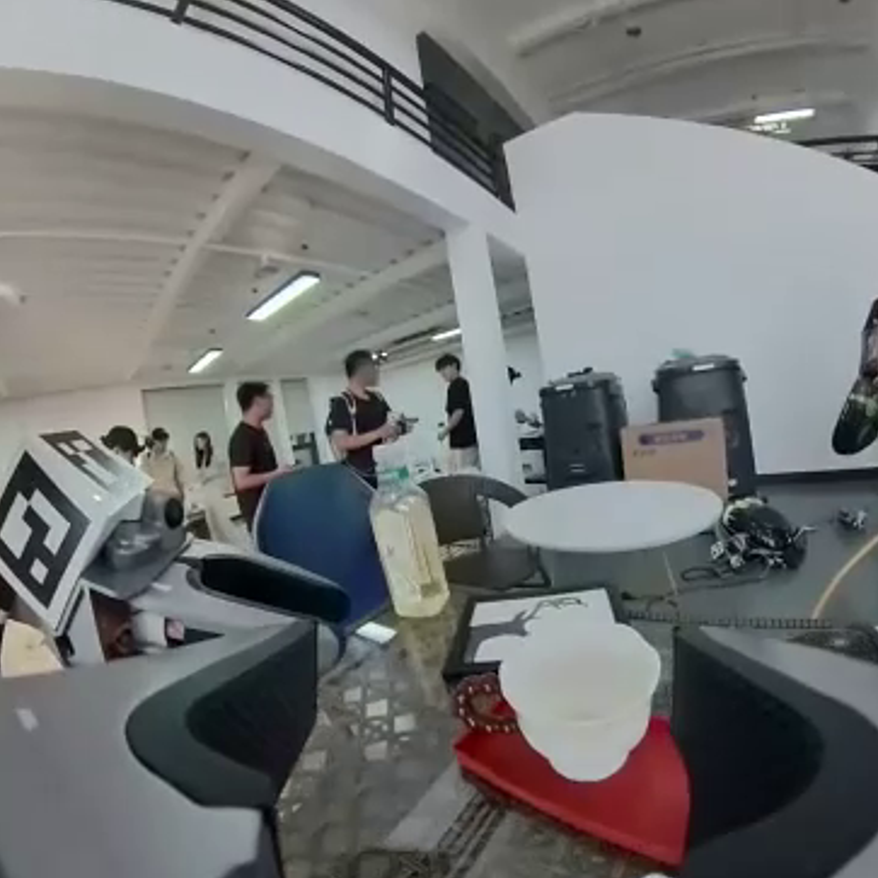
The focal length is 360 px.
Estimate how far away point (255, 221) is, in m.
2.101
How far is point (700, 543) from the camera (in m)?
1.853
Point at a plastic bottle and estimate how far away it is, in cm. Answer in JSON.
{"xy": [402, 509], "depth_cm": 46.7}
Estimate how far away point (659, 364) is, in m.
2.885
